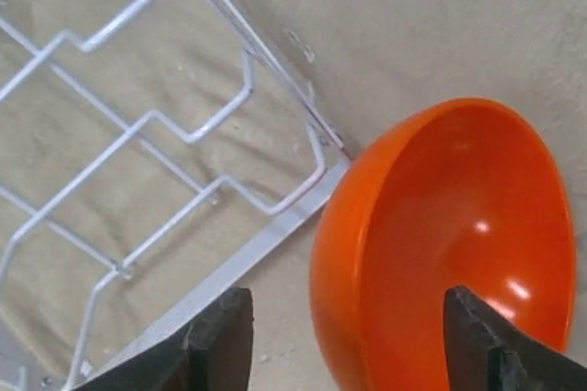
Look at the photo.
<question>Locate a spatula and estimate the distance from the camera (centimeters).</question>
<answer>not in the image</answer>
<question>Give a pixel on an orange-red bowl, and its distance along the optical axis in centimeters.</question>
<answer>(467, 209), 21.0 centimeters</answer>
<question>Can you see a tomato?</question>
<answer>no</answer>
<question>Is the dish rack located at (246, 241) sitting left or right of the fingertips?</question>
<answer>left</answer>
